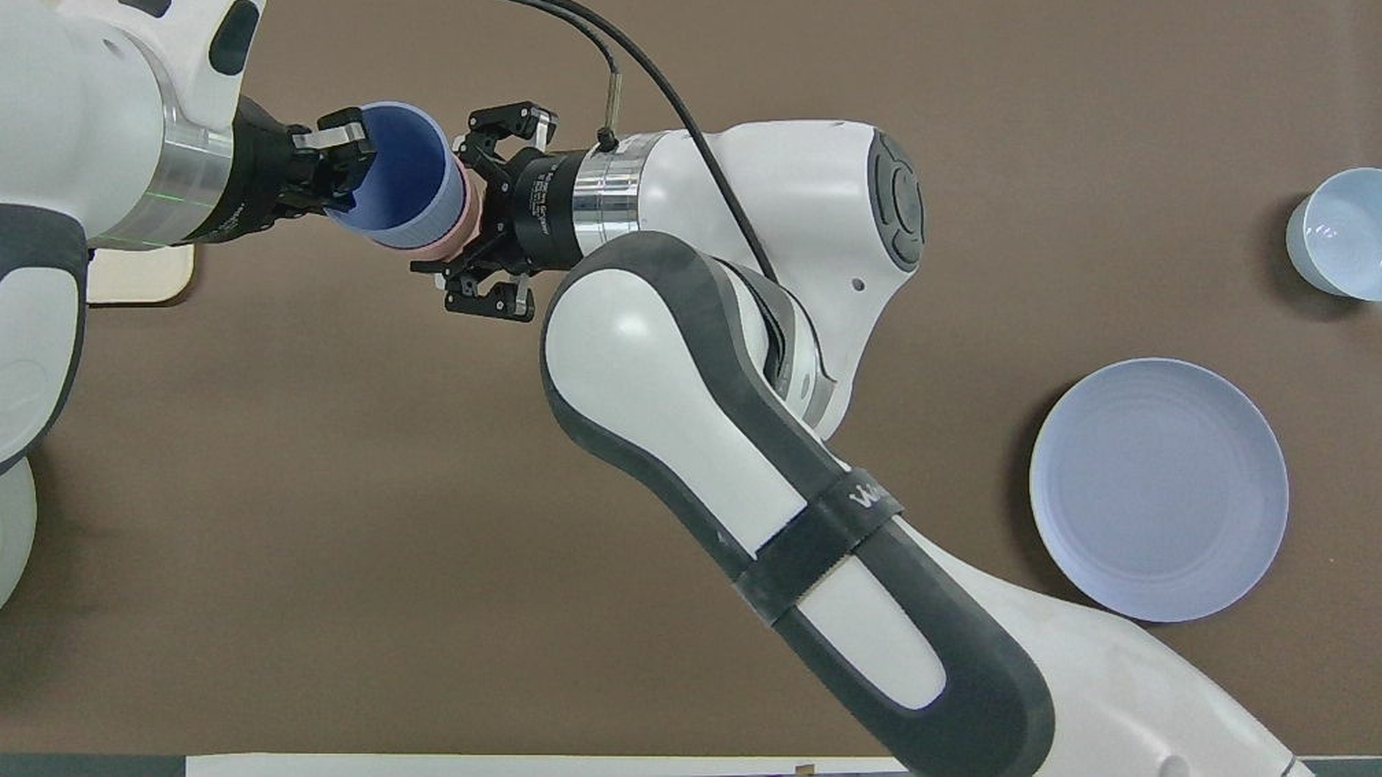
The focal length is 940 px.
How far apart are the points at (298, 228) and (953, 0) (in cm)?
65.0
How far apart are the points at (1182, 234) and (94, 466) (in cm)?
100.8
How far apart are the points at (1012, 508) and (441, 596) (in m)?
0.512
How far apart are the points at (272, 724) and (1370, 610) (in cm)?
96.2
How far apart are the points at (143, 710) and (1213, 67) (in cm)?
112.6
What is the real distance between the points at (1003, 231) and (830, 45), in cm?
23.4
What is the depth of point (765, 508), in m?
0.353
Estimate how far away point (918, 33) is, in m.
0.885
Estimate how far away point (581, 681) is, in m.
0.817
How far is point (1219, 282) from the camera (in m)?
0.854
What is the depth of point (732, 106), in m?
0.877
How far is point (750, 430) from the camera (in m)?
0.359
